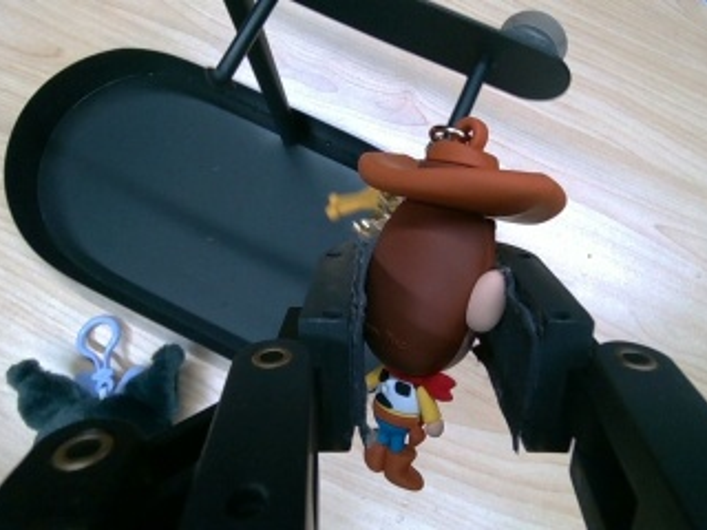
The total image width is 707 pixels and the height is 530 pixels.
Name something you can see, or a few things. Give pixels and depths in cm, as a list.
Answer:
- cowboy (425, 288): 9.0 cm
- end peg (469, 93): 13.6 cm

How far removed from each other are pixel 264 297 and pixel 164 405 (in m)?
0.09

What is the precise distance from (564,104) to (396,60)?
0.12m

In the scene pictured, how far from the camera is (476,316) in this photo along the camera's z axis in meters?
0.09

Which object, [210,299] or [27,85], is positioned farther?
[27,85]

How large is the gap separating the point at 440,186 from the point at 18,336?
1.115 feet

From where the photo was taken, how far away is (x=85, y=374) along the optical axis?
12.51 inches

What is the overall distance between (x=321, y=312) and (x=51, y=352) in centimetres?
31.2

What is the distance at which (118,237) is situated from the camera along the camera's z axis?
1.071 feet

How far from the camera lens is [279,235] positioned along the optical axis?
32.2cm

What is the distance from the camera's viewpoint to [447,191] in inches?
3.23

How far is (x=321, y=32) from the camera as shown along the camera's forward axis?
342mm

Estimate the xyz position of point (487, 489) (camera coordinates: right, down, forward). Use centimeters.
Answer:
(8.5, 14.2, 29.8)

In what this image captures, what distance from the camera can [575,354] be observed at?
74 millimetres

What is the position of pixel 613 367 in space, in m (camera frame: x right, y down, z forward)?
(0.038, 0.015, 0.067)

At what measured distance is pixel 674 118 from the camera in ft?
1.06

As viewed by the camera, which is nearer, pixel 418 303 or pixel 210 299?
pixel 418 303

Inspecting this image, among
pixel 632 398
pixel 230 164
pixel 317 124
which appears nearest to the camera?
pixel 632 398
